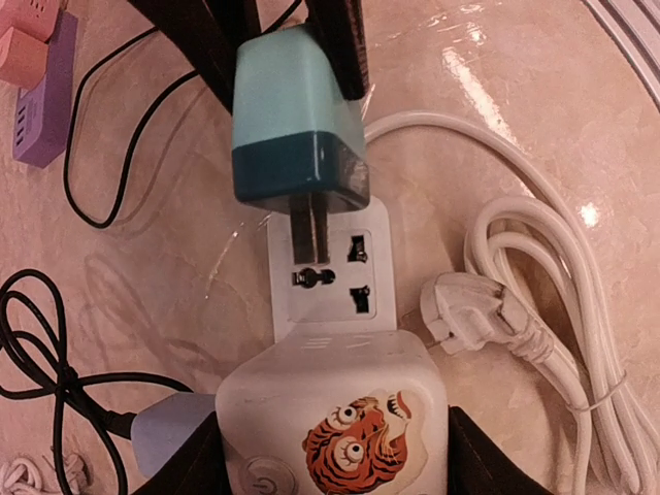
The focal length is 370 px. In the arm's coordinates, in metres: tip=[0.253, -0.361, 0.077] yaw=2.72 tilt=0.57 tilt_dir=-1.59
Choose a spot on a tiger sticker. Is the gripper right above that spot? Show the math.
Tiger sticker: at (365, 449)
Where the gripper would land: (335, 428)
Error right in the image ≈ 0.011 m
Error up in the image ≈ 0.004 m
Image right, in the arm's axes = (cos(yaw), sin(yaw)) = (cos(2.72), sin(2.72)) = (-0.912, 0.409)
Image up, in the arm's axes = (-sin(yaw), cos(yaw)) = (-0.409, -0.912)
Move = error right * image right + error up * image up = 0.011 * (-0.912, 0.409) + 0.004 * (-0.409, -0.912) = (-0.012, 0.001) m
Goal = tip + move = (0.253, -0.361) + (-0.012, 0.001) = (0.241, -0.360) m
Distance to move = sqrt((-0.012)^2 + 0.001^2) = 0.012 m
Lined up (within 0.02 m)? 0.012 < 0.02, so yes
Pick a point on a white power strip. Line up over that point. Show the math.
White power strip: at (358, 301)
Where the gripper would land: (335, 428)
Error right in the image ≈ -0.001 m
Error up in the image ≈ 0.034 m
Image right, in the arm's axes = (cos(yaw), sin(yaw)) = (cos(2.72), sin(2.72)) = (-0.912, 0.409)
Image up, in the arm's axes = (-sin(yaw), cos(yaw)) = (-0.409, -0.912)
Move = error right * image right + error up * image up = -0.001 * (-0.912, 0.409) + 0.034 * (-0.409, -0.912) = (-0.013, -0.031) m
Goal = tip + move = (0.253, -0.361) + (-0.013, -0.031) = (0.240, -0.392) m
Distance to move = sqrt((-0.013)^2 + (-0.031)^2) = 0.034 m
Lined up before moving (within 0.02 m)? 0.034 >= 0.02, so no
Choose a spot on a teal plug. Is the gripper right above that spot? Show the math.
Teal plug: at (299, 155)
Where the gripper would land: (335, 428)
Error right in the image ≈ -0.001 m
Error up in the image ≈ 0.070 m
Image right, in the arm's axes = (cos(yaw), sin(yaw)) = (cos(2.72), sin(2.72)) = (-0.912, 0.409)
Image up, in the arm's axes = (-sin(yaw), cos(yaw)) = (-0.409, -0.912)
Move = error right * image right + error up * image up = -0.001 * (-0.912, 0.409) + 0.070 * (-0.409, -0.912) = (-0.028, -0.064) m
Goal = tip + move = (0.253, -0.361) + (-0.028, -0.064) = (0.225, -0.425) m
Distance to move = sqrt((-0.028)^2 + (-0.064)^2) = 0.070 m
Lined up (within 0.02 m)? 0.070 >= 0.02, so no
